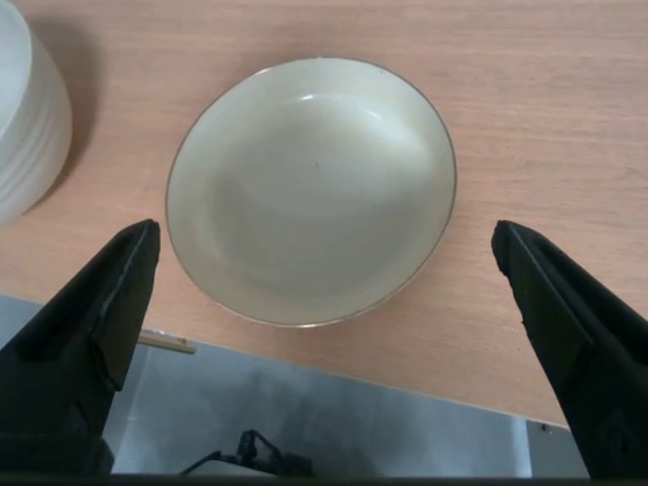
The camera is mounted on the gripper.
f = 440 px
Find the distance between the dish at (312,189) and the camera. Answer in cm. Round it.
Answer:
23 centimeters.
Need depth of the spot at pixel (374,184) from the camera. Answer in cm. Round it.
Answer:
23 centimeters.
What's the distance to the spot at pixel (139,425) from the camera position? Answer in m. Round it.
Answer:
1.00 meters.
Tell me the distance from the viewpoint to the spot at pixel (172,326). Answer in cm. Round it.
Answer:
21 centimeters.
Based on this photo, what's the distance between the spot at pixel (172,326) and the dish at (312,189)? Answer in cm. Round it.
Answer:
10 centimeters.
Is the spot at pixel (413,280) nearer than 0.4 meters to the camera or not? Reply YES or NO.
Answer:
YES.
